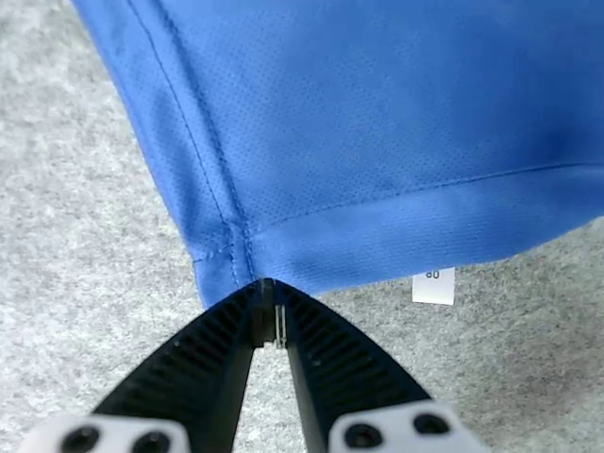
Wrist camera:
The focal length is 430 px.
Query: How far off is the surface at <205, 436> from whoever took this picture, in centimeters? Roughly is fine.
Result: Looks like 8 centimeters.
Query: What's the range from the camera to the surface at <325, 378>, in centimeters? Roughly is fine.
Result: Looks like 9 centimeters.
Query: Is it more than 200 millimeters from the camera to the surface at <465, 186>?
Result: Nope
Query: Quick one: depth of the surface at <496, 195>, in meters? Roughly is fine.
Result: I'd estimate 0.14 meters.
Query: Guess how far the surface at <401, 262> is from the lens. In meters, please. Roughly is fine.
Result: About 0.14 meters from the camera.
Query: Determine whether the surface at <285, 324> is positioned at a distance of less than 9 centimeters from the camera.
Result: Nope
